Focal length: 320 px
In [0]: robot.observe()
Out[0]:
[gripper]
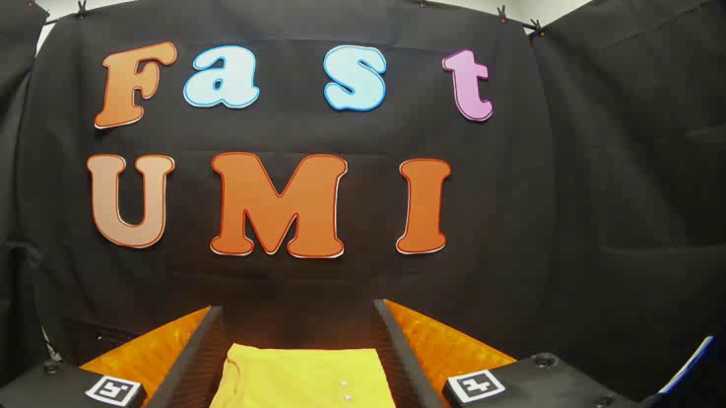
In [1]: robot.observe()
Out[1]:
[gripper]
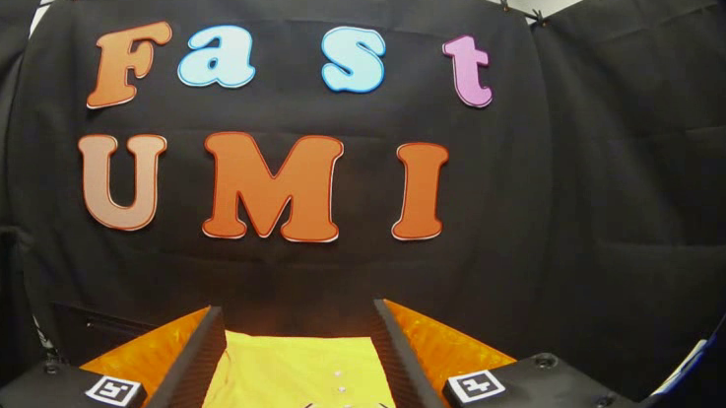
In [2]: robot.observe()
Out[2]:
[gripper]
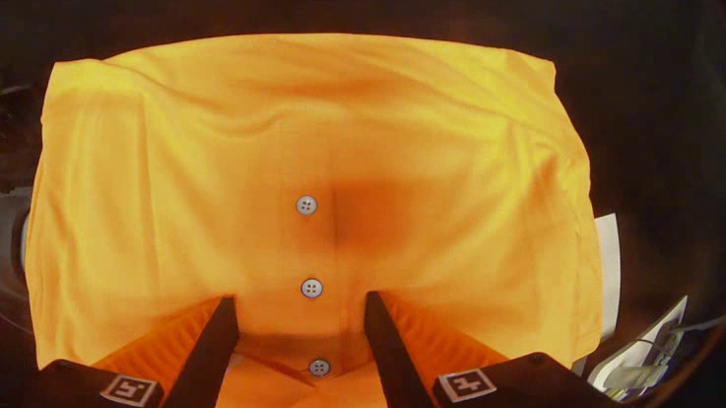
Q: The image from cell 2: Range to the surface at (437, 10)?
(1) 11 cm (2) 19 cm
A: 2
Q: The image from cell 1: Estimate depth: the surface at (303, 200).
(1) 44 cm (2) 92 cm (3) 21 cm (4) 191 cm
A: 2
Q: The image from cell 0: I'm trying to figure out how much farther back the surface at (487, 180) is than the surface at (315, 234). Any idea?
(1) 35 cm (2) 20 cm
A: 2
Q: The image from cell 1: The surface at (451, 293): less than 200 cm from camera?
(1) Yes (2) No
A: 1
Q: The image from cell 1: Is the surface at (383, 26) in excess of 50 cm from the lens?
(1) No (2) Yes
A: 2
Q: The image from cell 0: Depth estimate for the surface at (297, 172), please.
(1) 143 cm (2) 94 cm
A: 2
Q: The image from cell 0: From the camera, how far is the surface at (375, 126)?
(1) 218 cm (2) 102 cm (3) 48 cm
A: 2
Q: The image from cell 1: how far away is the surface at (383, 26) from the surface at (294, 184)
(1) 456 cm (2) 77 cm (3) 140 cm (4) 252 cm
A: 2
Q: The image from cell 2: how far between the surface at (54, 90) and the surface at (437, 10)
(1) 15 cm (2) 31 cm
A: 2
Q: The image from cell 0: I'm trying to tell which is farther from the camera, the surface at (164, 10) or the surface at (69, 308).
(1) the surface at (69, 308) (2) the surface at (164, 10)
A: 2
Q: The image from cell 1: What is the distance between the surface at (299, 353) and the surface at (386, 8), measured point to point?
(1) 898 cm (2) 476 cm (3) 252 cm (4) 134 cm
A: 4
